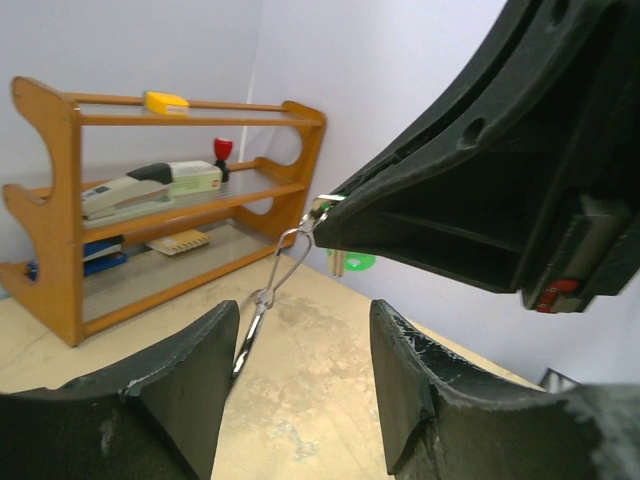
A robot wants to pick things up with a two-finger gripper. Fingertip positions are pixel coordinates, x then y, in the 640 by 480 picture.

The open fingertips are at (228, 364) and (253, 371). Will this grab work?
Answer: No

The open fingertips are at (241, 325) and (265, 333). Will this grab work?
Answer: Yes

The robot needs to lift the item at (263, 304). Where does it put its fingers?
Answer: [[244, 324], [265, 328]]

